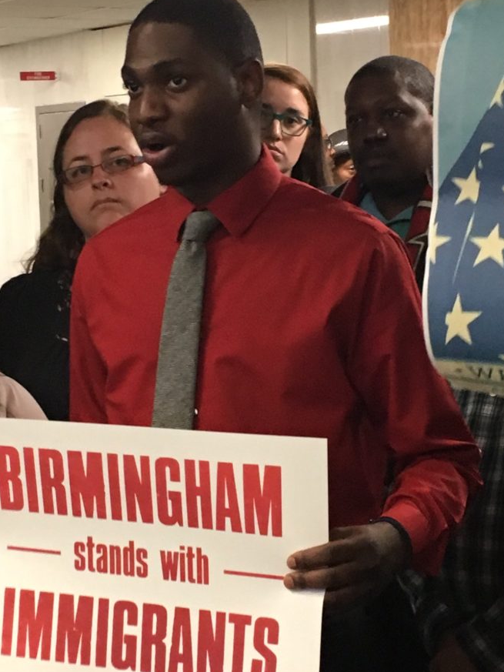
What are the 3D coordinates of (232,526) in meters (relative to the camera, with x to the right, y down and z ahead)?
(-0.02, 0.24, 1.51)

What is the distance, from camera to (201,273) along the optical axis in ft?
5.28

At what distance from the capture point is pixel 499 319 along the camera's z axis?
1127 millimetres

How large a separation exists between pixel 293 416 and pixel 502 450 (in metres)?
0.60

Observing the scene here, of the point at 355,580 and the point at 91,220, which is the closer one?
the point at 355,580

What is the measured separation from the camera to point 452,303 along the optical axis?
116cm

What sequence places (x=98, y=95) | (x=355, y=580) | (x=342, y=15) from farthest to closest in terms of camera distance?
(x=98, y=95), (x=342, y=15), (x=355, y=580)

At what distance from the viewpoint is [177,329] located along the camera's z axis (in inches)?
62.8

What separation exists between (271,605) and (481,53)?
717 millimetres

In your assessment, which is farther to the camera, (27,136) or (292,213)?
(27,136)

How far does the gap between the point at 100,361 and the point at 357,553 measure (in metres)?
0.53

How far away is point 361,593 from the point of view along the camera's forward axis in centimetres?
142

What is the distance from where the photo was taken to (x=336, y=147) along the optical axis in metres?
4.17

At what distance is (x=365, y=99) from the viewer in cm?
254

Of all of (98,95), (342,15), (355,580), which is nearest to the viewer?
(355,580)

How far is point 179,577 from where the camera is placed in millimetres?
1552

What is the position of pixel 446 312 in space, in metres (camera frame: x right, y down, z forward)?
(0.19, -0.02, 1.16)

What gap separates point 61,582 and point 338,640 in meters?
0.38

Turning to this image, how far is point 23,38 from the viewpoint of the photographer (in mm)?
12797

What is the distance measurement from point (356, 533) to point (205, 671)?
286 millimetres

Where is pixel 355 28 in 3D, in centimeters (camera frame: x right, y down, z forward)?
(83, -245, 947)

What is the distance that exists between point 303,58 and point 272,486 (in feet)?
28.9

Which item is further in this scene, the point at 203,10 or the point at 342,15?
the point at 342,15
